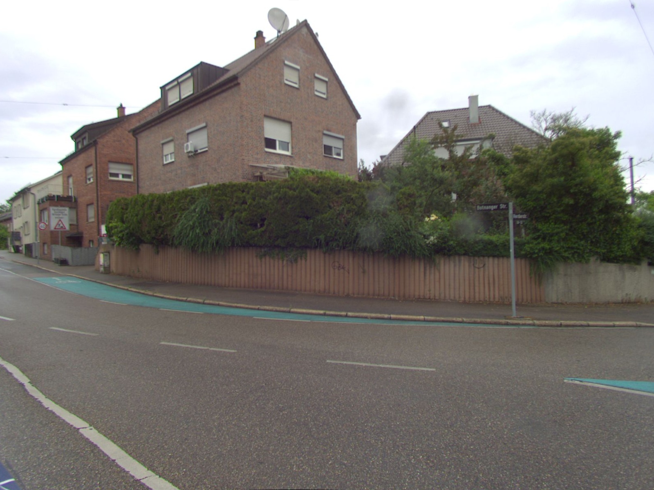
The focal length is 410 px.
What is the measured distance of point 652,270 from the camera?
1705 centimetres

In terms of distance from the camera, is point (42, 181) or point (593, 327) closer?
point (593, 327)

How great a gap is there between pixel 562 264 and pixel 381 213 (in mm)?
6724

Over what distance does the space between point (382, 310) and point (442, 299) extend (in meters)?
3.88

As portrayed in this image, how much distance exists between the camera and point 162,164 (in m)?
22.3

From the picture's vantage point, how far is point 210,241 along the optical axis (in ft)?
50.4

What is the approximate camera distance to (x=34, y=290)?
15.0 metres

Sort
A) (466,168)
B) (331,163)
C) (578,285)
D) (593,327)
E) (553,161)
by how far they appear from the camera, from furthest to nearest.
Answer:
(466,168), (331,163), (578,285), (553,161), (593,327)

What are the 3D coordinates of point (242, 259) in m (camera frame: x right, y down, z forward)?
(-3.26, 0.55, 15.50)

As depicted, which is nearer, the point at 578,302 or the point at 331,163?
the point at 578,302

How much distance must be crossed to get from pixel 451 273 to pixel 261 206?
23.3 ft

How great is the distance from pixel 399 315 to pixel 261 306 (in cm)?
386

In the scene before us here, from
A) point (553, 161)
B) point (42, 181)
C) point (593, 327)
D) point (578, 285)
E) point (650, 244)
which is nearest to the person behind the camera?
point (593, 327)

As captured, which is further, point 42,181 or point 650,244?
point 42,181

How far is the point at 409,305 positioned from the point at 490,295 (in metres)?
3.66

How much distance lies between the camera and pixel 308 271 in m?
14.8

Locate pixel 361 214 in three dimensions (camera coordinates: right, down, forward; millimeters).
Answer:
(1177, -1037, 14243)

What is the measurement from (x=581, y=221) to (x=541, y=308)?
3.66m

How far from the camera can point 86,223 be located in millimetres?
30274

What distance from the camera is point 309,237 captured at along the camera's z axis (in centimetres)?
1444

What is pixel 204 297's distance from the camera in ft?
43.5

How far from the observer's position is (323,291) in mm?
14748

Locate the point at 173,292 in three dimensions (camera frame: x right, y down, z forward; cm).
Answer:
(-570, 172, 1478)
